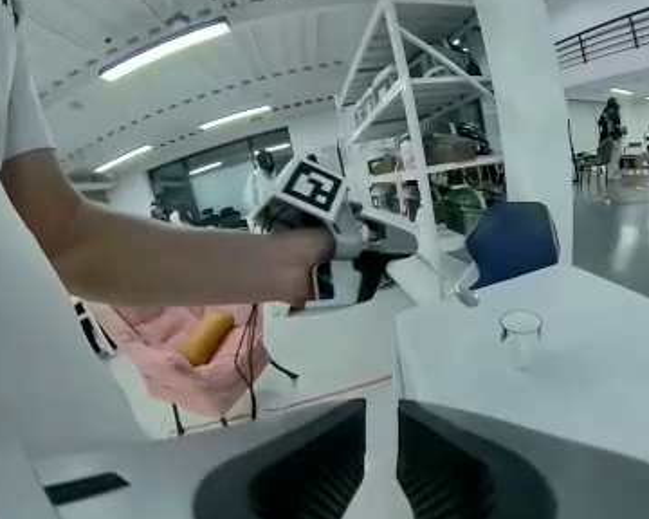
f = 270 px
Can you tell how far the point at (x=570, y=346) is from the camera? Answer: 0.395 meters
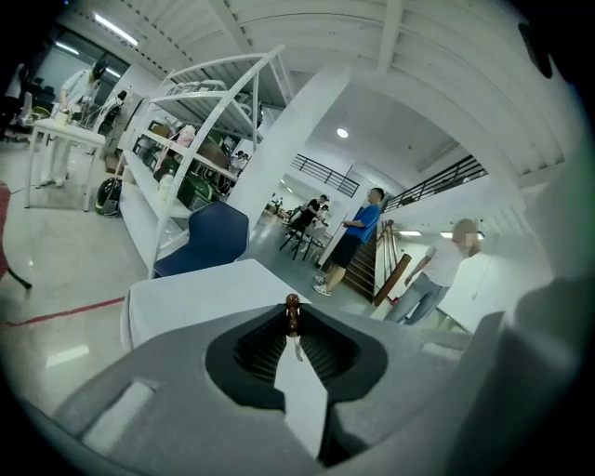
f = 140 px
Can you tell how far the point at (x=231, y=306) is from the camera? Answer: 0.414 meters
